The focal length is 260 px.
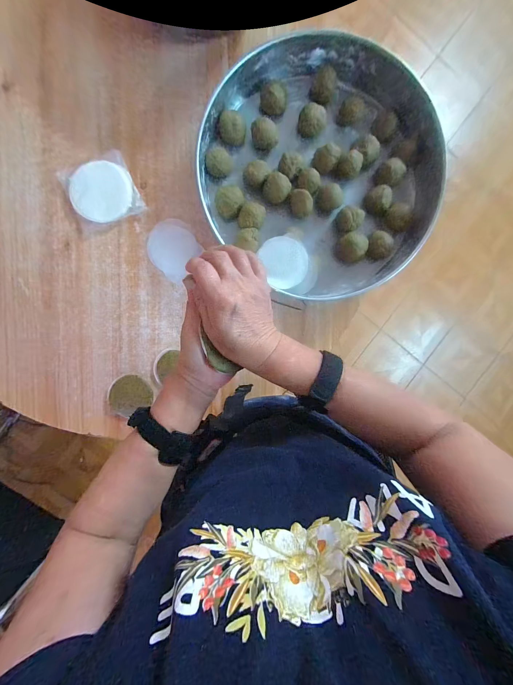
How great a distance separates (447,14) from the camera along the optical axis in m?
1.209

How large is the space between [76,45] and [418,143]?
2.131ft

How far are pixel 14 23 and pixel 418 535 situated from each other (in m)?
0.914

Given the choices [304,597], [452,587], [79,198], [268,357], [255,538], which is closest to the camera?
[452,587]

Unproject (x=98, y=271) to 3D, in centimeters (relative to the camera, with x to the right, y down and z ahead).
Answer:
(-30.5, -13.6, 49.6)

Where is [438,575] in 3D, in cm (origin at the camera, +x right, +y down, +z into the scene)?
(9.6, 12.2, 13.6)

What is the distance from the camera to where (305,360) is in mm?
268

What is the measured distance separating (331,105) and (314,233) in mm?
229

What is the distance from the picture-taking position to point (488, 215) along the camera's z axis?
4.376ft

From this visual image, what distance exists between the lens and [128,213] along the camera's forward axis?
1.589 feet

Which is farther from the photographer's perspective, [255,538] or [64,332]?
[64,332]

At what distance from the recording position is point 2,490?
3.468 ft

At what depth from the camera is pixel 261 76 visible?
460 mm

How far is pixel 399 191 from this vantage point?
21.21 inches

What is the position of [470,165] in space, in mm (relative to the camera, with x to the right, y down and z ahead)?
(1104, -908, 1325)

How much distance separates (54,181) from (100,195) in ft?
0.283

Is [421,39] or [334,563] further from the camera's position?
[421,39]

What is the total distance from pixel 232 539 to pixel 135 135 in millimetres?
638

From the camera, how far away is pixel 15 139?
1.531ft

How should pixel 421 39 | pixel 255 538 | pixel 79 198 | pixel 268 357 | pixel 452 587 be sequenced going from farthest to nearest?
pixel 421 39 > pixel 79 198 > pixel 268 357 > pixel 255 538 > pixel 452 587

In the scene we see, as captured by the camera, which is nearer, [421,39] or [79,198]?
[79,198]

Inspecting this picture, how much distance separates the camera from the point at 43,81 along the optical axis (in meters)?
0.466

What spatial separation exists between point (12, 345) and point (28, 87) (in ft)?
1.543
